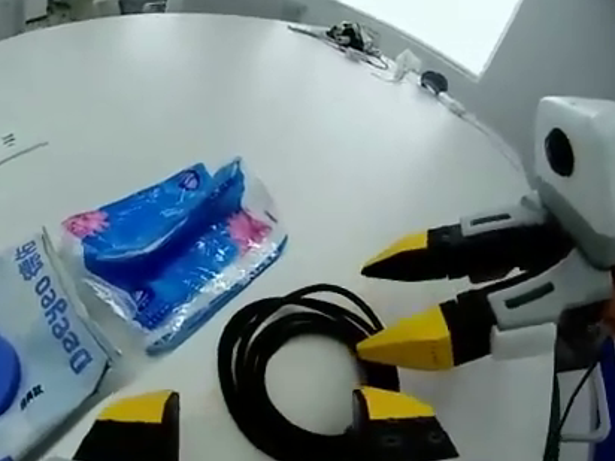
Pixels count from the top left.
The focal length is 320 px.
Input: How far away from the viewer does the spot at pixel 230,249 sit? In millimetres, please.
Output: 209
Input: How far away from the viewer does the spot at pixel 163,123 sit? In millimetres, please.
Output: 295
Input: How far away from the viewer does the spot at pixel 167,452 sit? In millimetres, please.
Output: 67
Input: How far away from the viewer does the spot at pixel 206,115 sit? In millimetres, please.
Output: 334
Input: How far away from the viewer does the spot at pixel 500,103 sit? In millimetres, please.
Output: 1586
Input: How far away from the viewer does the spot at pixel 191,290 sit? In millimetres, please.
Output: 176
